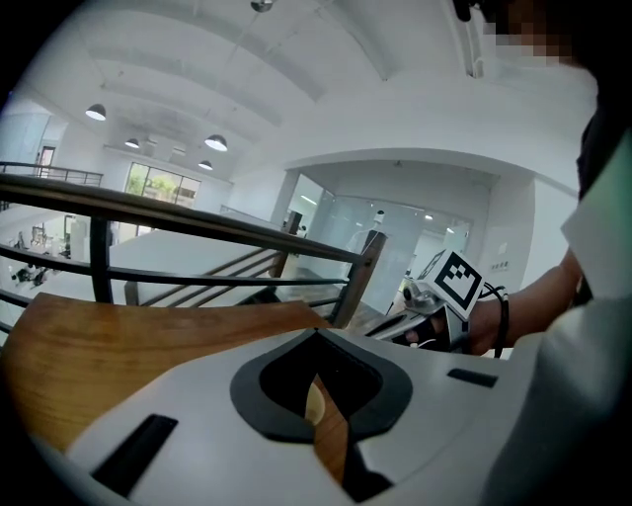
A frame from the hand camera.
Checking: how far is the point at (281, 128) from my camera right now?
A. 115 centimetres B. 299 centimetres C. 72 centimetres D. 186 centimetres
B.
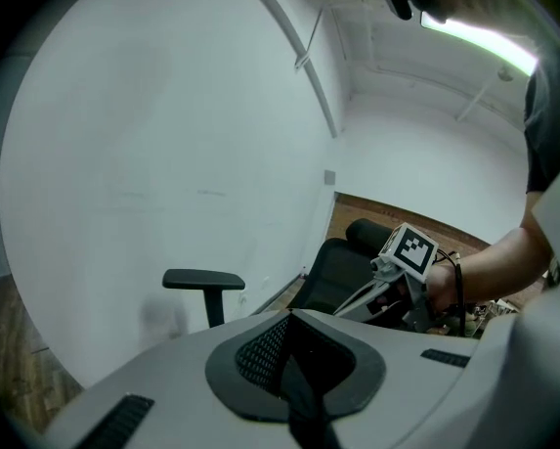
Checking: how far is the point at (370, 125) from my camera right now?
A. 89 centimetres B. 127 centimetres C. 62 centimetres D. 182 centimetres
D.
